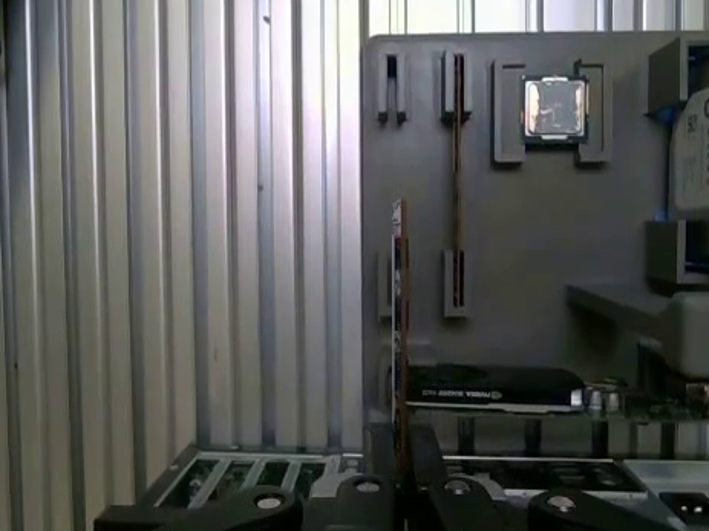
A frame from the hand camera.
If I'm looking through this camera, how far away is the upright graphics card at (493, 387)? Report lengths in mm. No need to be exact.
=> 278 mm
I'd like the distance from the camera to point (109, 260). Report lengths in mm. No need to be exact.
=> 360 mm
What depth does the camera see point (518, 436) at? Report lengths in mm. No need to be exact.
=> 357 mm
